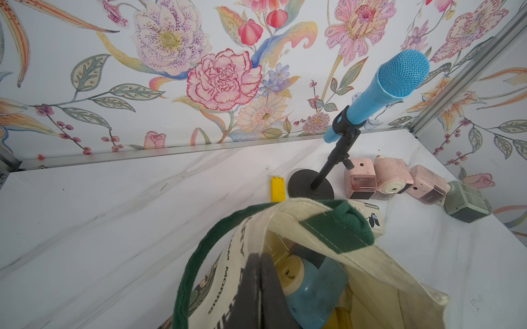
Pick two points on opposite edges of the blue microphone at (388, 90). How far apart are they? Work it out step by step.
True size ≈ 4.1 cm
Endpoints: (376, 72), (396, 101)
Apparent size = √((396 - 376)² + (101 - 72)²) = 35 px
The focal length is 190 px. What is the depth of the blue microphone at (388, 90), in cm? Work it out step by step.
Distance from the camera = focal length × true size / apparent size = 190 × 4.1 / 35 = 22.3 cm
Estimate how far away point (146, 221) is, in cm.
34.1
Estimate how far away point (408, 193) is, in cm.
49.8
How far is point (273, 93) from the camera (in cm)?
43.5
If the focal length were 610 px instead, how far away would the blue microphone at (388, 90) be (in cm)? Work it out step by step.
Distance from the camera = focal length × true size / apparent size = 610 × 4.1 / 35 = 71.5 cm
